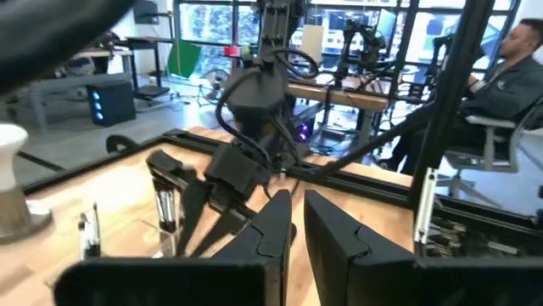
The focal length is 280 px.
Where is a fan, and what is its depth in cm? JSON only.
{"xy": [214, 77], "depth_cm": 446.2}
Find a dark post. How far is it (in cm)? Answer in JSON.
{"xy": [428, 154], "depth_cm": 55.0}
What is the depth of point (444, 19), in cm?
325.8
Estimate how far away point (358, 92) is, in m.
1.873
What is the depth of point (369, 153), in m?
0.599
